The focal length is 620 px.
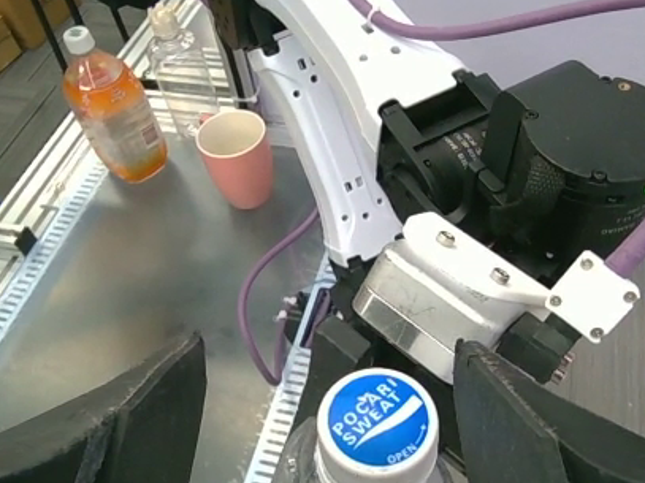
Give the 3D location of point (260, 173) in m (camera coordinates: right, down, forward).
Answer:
(-0.074, -0.081, 0.753)

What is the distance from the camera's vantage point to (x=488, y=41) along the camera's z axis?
0.71 m

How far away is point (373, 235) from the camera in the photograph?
536 mm

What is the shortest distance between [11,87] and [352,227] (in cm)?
234.4

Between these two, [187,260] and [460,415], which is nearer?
[460,415]

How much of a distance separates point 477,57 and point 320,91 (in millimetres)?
319

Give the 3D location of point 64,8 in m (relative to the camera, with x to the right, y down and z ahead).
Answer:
(-1.003, -0.902, 2.472)

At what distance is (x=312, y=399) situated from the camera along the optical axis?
249mm

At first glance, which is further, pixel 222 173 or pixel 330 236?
pixel 222 173

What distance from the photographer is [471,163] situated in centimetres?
28.4

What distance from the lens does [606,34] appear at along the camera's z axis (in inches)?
26.23

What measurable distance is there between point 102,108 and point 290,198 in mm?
251

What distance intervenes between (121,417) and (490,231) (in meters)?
0.21

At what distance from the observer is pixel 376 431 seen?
5.54 inches

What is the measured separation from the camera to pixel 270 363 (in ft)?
2.18

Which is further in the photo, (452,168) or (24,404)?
(24,404)

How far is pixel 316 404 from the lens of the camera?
0.25m
